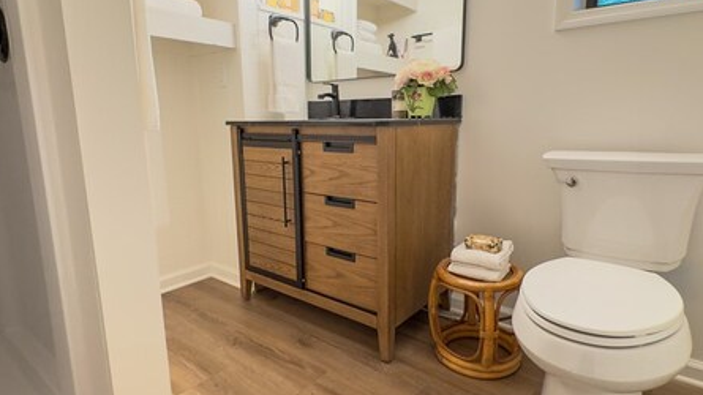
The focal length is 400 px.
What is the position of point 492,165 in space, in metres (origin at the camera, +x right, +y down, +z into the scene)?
(0.59, -0.14, 1.66)

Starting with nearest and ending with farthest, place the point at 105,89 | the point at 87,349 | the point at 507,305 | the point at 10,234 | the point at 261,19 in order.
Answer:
1. the point at 105,89
2. the point at 87,349
3. the point at 10,234
4. the point at 507,305
5. the point at 261,19

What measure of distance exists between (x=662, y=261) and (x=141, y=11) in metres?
1.62

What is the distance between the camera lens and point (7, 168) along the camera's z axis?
1.25 m

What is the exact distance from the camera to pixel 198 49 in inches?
83.0

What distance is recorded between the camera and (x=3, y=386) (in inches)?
51.0

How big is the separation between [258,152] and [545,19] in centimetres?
126

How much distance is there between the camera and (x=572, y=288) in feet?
3.34

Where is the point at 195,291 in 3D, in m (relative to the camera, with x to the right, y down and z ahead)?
(-0.84, 0.50, 2.14)

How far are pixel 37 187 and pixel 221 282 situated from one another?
1362 millimetres

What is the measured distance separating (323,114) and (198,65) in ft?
2.45

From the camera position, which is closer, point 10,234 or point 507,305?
point 10,234

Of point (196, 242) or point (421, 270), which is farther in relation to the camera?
point (196, 242)

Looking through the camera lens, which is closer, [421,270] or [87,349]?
[87,349]

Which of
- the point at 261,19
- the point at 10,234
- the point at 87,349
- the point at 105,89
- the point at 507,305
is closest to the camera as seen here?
the point at 105,89

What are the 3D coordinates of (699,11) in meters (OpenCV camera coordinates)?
(1.07, -0.57, 1.21)

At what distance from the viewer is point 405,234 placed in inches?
58.7

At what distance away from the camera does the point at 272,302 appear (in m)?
2.00

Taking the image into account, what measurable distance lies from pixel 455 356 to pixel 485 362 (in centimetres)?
11

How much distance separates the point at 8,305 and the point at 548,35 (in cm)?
226

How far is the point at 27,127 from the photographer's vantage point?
983 millimetres

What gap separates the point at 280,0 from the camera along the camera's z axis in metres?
2.11

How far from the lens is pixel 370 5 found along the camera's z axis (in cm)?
188
